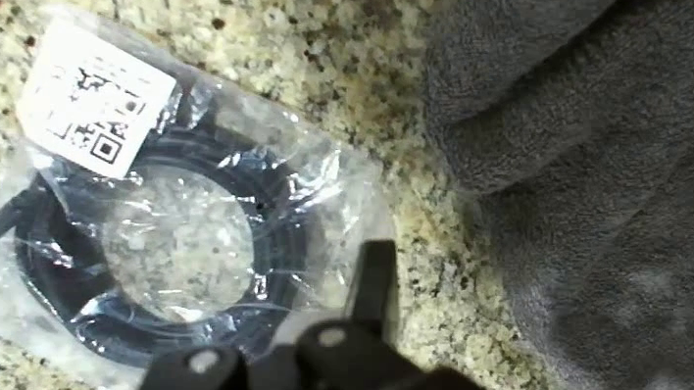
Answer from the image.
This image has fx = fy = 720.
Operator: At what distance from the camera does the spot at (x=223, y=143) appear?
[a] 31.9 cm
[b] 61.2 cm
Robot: [a]
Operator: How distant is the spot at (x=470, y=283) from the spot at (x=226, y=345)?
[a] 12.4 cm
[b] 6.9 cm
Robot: [a]
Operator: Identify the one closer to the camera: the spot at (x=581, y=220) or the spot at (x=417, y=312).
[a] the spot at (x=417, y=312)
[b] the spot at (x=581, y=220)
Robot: [b]
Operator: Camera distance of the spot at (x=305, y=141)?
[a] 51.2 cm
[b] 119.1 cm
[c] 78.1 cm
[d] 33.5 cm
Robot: [d]
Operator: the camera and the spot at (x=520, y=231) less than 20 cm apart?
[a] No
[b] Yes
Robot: [a]
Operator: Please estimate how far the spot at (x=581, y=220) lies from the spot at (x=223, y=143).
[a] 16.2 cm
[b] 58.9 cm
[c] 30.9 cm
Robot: [a]
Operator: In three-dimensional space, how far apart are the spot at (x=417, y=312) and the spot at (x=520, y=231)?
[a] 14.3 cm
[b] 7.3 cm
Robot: [b]
